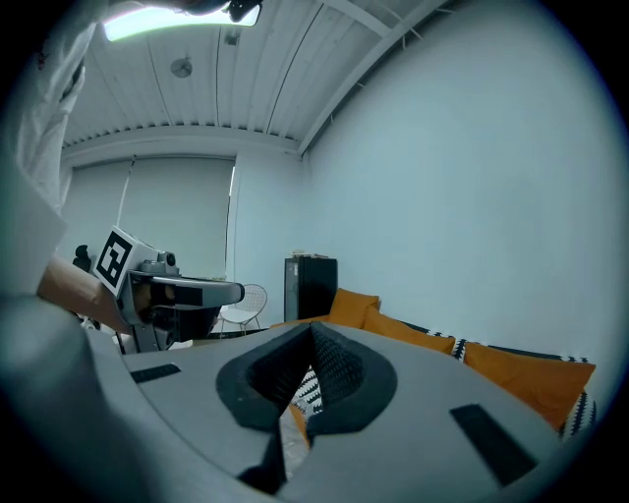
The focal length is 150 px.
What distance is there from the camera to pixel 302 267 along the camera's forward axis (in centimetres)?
122.6

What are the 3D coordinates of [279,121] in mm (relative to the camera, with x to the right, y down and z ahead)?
(-491, -1757, 1660)

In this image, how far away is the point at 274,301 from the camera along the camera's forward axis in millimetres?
1833

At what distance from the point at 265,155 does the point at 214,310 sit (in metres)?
2.40

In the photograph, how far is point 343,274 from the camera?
1319 millimetres

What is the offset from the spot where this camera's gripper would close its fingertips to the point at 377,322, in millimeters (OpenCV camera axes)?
(351, 357, 623)

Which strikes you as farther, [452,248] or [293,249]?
[293,249]

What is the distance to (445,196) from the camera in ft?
1.92

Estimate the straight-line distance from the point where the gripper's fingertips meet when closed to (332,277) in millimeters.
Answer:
1294

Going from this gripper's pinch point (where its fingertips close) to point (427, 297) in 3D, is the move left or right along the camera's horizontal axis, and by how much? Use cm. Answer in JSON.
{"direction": "right", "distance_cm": 60.4}

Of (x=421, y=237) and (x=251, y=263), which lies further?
(x=251, y=263)

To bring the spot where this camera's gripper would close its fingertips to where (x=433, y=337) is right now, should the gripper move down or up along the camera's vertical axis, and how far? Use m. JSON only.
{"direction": "down", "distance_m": 0.337}

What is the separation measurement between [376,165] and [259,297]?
1.87 m

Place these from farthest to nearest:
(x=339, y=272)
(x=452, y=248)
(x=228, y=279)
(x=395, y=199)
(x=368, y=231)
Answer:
(x=228, y=279), (x=339, y=272), (x=368, y=231), (x=395, y=199), (x=452, y=248)

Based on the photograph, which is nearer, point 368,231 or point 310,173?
point 368,231

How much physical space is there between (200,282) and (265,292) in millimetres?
1808

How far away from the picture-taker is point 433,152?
60.3 centimetres

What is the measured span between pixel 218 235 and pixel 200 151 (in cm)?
136.8

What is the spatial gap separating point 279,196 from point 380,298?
1769 mm

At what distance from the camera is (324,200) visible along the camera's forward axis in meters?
1.66

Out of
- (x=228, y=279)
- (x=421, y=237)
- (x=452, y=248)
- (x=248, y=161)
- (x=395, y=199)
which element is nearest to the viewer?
(x=452, y=248)

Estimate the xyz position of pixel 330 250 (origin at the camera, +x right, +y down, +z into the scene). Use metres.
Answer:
(0.161, 0.020, 1.516)

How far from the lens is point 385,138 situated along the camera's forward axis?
0.89 meters

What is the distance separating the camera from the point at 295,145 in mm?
2073

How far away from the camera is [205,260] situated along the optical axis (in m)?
1.69

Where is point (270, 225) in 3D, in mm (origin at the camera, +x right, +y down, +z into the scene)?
(-585, -299, 1907)

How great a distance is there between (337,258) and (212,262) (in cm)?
159.1
